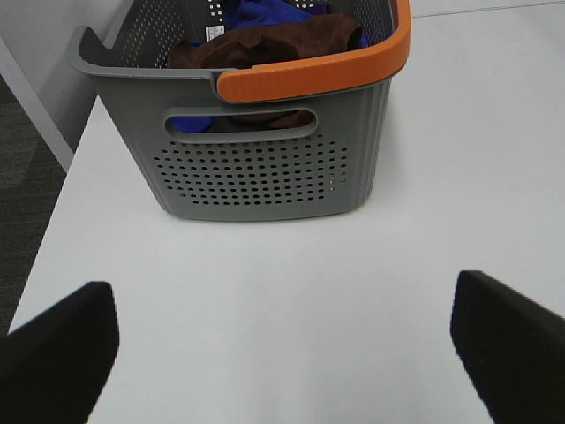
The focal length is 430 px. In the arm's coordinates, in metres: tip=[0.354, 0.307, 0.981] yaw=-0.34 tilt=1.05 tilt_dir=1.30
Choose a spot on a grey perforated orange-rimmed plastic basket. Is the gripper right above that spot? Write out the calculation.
Grey perforated orange-rimmed plastic basket: pixel (265, 189)
Going straight down, the gripper lands: below the picture
Gap right in the picture: about -0.031 m
Gap up in the picture: about 0.208 m
Picture right, in the arm's axes = (cos(yaw), sin(yaw)) = (cos(-0.34), sin(-0.34)) = (0.943, -0.333)
Picture up, in the arm's axes = (-sin(yaw), cos(yaw)) = (0.333, 0.943)
Move = gap right * picture right + gap up * picture up = -0.031 * (0.943, -0.333) + 0.208 * (0.333, 0.943) = (0.040, 0.206) m
New position = tip + move = (0.354, 0.307) + (0.040, 0.206) = (0.394, 0.513) m
Distance to move = sqrt(0.040^2 + 0.206^2) = 0.210 m
Lined up (within 0.02 m)? 0.210 >= 0.02, so no
